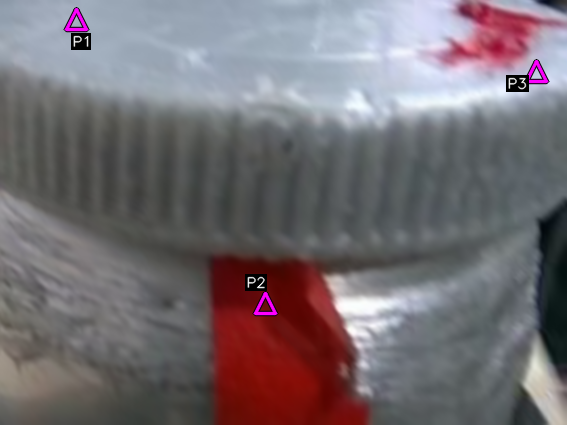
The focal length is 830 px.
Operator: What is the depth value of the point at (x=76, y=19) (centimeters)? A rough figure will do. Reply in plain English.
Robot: Roughly 6 centimeters.
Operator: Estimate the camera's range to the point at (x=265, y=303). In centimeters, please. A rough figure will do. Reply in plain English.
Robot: Close to 5 centimeters.
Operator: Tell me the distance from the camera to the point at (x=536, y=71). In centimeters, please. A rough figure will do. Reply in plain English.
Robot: It's roughly 6 centimeters from the lens.
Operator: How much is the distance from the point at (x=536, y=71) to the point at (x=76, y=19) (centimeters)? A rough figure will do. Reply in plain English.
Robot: approx 3 centimeters
